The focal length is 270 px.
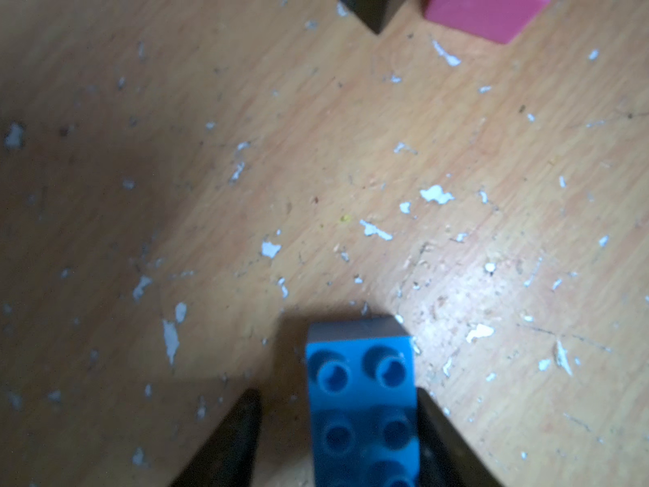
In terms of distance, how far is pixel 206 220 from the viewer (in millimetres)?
91

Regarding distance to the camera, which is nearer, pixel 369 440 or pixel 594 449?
pixel 369 440

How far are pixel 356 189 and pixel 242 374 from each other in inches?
2.80

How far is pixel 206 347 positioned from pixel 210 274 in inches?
0.92

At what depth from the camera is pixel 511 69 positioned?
0.09 meters

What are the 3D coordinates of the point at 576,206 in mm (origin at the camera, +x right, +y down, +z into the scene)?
(91, -12, 97)

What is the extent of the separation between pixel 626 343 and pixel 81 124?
0.20 m

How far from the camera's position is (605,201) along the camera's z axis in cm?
9.7

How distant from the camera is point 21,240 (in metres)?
0.09

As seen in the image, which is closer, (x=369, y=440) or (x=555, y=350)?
(x=369, y=440)

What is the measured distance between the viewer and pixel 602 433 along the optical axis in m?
0.10

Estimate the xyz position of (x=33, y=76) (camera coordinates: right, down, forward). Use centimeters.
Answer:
(-9.1, -4.9, 8.8)

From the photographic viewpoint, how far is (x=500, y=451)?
0.326 feet

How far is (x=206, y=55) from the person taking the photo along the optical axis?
89 millimetres

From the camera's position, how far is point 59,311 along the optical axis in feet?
0.30

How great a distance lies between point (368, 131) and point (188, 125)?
0.06 metres

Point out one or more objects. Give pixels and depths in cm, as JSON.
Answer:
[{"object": "light blue brick", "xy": [361, 404], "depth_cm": 7.5}]
